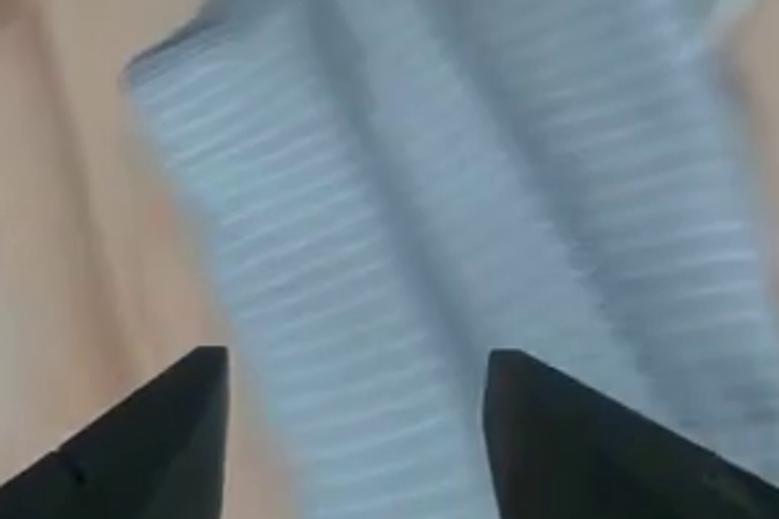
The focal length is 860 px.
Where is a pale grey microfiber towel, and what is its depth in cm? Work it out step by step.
Location: (436, 111)
Edge pixels: (238, 336), (734, 137)
Apparent size = sqrt((734 - 238)^2 + (336 - 137)^2) = 534 px
True size: about 13.9 cm
Distance from the camera = focal length * true size / apparent size = 860 * 13.9 / 534 = 22.4 cm
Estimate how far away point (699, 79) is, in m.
0.198
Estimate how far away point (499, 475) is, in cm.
10.2
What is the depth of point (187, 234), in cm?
26.4
